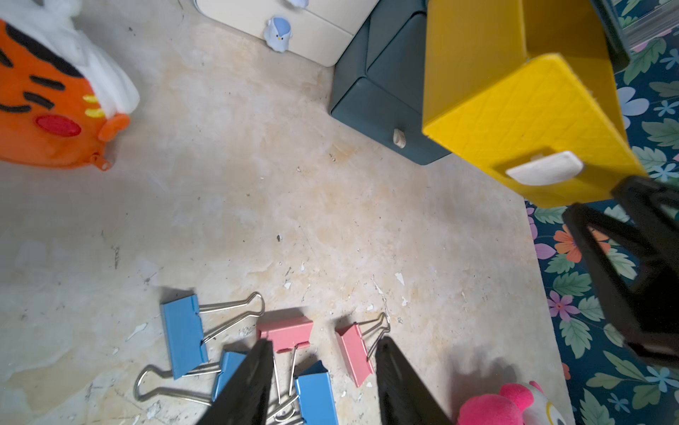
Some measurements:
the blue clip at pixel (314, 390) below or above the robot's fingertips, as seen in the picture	below
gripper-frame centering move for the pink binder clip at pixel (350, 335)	0.023 m to the right, 0.133 m down
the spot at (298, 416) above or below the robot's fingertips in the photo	below
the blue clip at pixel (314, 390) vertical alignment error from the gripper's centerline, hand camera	0.145 m down
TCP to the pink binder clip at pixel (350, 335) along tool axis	0.107 m
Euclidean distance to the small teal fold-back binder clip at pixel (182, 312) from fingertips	0.149 m
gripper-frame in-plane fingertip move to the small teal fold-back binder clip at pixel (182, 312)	0.116 m to the left, 0.061 m down
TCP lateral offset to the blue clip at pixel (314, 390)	0.013 m to the left
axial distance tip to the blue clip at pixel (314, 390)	0.063 m
